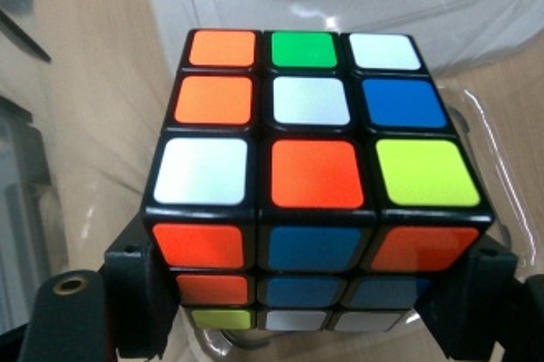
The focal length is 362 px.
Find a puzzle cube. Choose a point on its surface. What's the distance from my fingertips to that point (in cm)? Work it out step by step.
Where the fingertips would meet: at (283, 219), depth ~ 11.2 cm
Puzzle cube: at (311, 167), depth ~ 7.2 cm
Ahead = object depth - fingertip depth = 7.2 - 11.2 = -4.0 cm
Right of the fingertips ~ 0.2 cm
Down from the fingertips ~ -1.3 cm
Total distance = sqrt(ahead**2 + right**2 + down**2) = sqrt((-4.0)**2 + 0.2**2 + (-1.3)**2) = 4.2 cm
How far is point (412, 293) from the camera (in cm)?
8.8
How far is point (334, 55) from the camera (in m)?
0.093
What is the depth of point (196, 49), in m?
0.095
